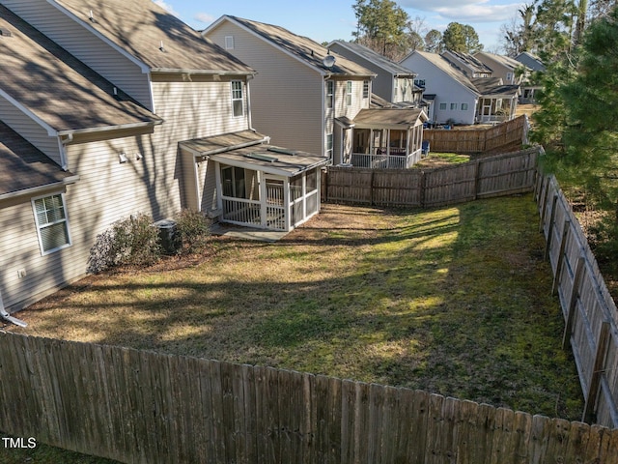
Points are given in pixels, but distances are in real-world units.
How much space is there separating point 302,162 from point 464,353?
1096 cm

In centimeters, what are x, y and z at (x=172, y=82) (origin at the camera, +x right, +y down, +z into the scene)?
(-475, -519, 1577)

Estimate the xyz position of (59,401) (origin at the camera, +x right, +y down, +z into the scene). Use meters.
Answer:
(-3.29, 2.24, 5.98)

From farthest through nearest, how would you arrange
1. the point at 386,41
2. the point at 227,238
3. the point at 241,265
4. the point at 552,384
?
the point at 386,41 → the point at 227,238 → the point at 241,265 → the point at 552,384

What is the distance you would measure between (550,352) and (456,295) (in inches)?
105

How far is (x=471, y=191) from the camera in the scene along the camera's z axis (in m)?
18.8

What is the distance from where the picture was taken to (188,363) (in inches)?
203

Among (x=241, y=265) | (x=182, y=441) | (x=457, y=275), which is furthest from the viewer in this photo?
(x=241, y=265)

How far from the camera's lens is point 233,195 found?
60.6ft

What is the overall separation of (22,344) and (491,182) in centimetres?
1698

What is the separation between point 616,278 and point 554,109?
8237 millimetres

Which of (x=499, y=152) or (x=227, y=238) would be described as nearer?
(x=227, y=238)

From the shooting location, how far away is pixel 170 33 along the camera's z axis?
1839 centimetres

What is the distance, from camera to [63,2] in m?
14.8

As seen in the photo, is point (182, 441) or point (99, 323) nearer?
point (182, 441)

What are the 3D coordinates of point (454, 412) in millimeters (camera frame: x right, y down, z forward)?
(1391, 1724, 4340)

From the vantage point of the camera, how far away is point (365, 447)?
4.79 meters

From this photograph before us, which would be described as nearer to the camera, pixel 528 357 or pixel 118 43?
pixel 528 357

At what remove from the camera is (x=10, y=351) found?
19.5 feet

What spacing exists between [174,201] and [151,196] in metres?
1.23

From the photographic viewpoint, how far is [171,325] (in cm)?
1002

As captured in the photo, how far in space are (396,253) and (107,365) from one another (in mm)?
9831

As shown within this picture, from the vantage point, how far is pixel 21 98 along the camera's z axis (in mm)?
11586
